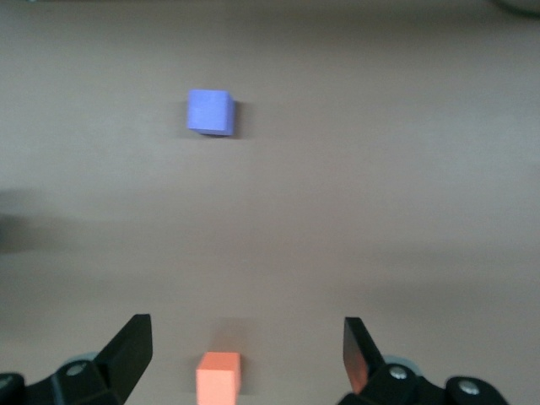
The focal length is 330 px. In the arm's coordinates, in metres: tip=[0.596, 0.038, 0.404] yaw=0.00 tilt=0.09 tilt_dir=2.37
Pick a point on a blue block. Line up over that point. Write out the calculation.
Blue block: at (211, 107)
Spot straight below the gripper: (279, 225)
Offset right in the image ≈ -0.099 m
Offset up in the image ≈ 0.191 m
Image right, in the arm's axes = (cos(yaw), sin(yaw)) = (cos(0.00), sin(0.00)) = (1.000, 0.000)
Image up, in the arm's axes = (-sin(yaw), cos(yaw)) = (0.000, 1.000)
Move = offset right · image right + offset up · image up = -0.099 · (1.000, 0.000) + 0.191 · (0.000, 1.000) = (-0.099, 0.191) m
New position = tip + move = (0.596, 0.038) + (-0.099, 0.191) = (0.497, 0.229) m
Distance to move = √((-0.099)² + 0.191²) = 0.215 m
Lined up already (within 0.02 m)? 0.215 ≥ 0.02, so no
